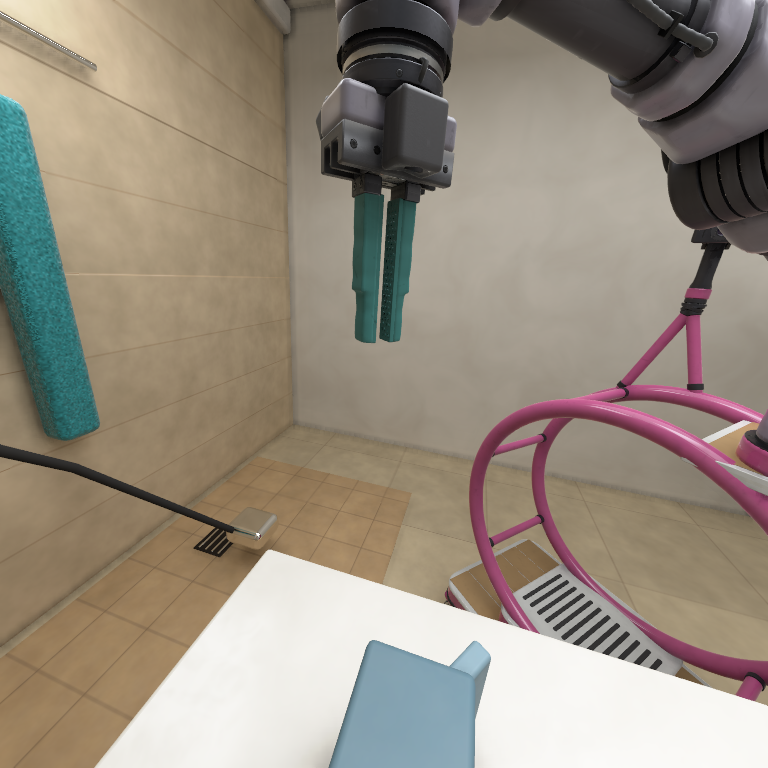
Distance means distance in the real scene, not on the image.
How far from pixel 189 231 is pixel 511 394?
2.064 m

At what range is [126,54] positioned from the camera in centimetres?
117.0

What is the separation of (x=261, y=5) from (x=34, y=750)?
10.268 ft

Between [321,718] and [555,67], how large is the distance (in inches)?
99.38

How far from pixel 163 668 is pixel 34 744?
0.291 m

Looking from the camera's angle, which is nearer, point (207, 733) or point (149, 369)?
point (207, 733)

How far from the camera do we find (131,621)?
1176 millimetres

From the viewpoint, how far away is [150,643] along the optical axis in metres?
1.113

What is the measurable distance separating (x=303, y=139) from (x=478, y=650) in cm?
261.7

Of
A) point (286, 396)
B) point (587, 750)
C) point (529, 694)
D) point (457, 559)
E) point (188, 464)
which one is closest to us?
point (587, 750)

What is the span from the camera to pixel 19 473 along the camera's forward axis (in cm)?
105.8

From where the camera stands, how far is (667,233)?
1.710 metres

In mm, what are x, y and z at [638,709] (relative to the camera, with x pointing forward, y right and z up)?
(318, 251, -322)

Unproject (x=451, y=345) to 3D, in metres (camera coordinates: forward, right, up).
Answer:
(2.196, 0.461, 0.263)

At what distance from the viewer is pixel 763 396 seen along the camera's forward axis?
1.802 metres

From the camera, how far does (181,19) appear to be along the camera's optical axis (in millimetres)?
1341

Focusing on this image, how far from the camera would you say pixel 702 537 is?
179.7 cm

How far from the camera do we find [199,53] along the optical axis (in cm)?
144.0

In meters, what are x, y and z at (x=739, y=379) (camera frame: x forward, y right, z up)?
(1.809, 2.001, 0.025)

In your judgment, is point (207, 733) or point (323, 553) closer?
point (207, 733)

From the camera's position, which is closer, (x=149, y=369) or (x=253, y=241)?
(x=149, y=369)

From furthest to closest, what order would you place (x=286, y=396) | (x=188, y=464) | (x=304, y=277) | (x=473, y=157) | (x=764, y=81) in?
(x=286, y=396)
(x=304, y=277)
(x=473, y=157)
(x=188, y=464)
(x=764, y=81)

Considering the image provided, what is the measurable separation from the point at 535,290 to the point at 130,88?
208.7 centimetres
